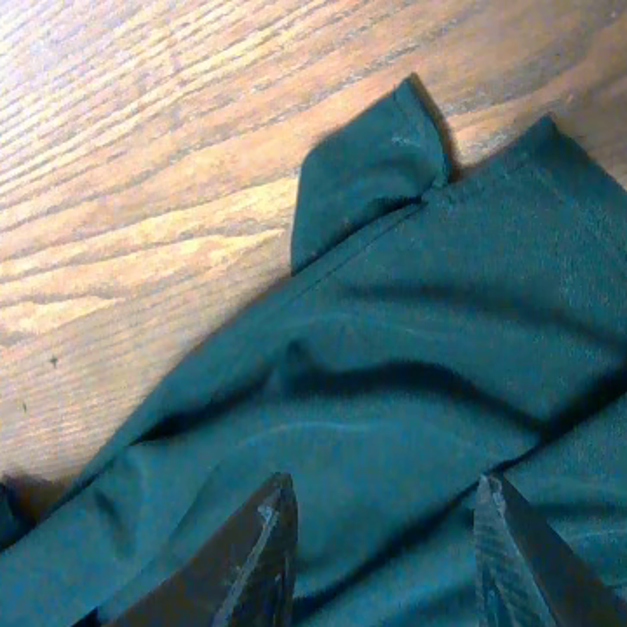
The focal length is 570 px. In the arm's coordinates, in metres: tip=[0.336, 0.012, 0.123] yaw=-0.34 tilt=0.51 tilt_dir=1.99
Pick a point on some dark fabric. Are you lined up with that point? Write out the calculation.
Dark fabric: pixel (493, 333)
Going straight down, the gripper lands at: (511, 382)
Error right in the picture ≈ -0.007 m
Error up in the picture ≈ 0.019 m
Picture right, in the arm's axes = (cos(yaw), sin(yaw)) = (cos(-0.34), sin(-0.34)) = (0.943, -0.333)
Picture up, in the arm's axes = (-sin(yaw), cos(yaw)) = (0.333, 0.943)
Move = error right * picture right + error up * picture up = -0.007 * (0.943, -0.333) + 0.019 * (0.333, 0.943) = (0.000, 0.020) m
New position = tip + move = (0.336, 0.012) + (0.000, 0.020) = (0.336, 0.032) m
Distance to move = sqrt(0.000^2 + 0.020^2) = 0.02000 m
Lined up (within 0.02 m)? 0.02000 >= 0.02, so no
